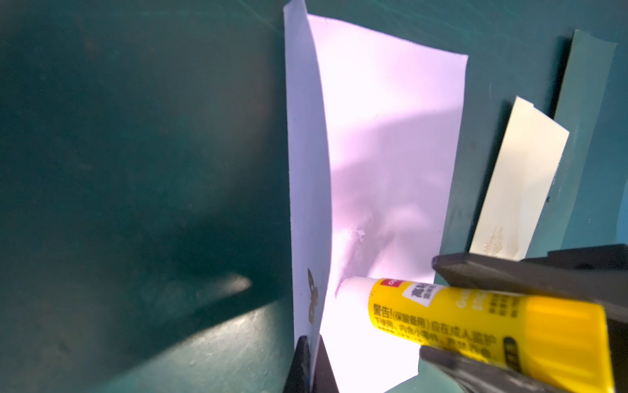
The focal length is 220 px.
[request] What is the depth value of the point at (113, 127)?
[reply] around 7.0 cm
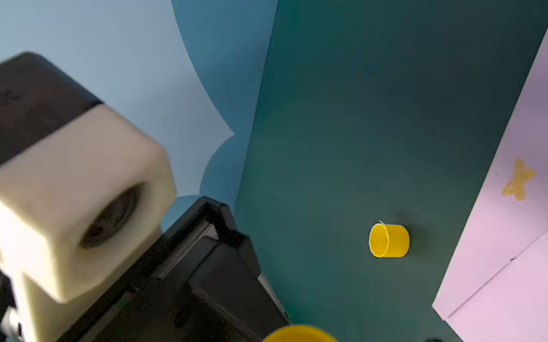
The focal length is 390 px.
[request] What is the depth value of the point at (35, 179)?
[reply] around 8.8 cm
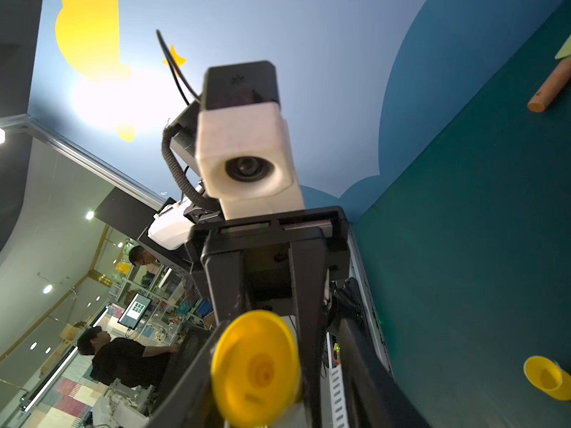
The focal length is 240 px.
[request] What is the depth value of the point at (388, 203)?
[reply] around 59.8 cm
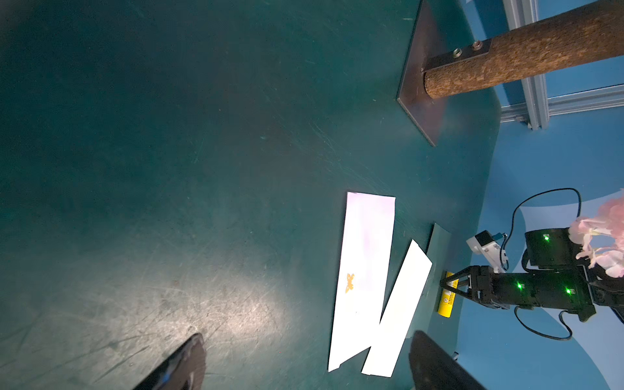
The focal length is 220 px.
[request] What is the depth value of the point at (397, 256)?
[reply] around 35.9 cm
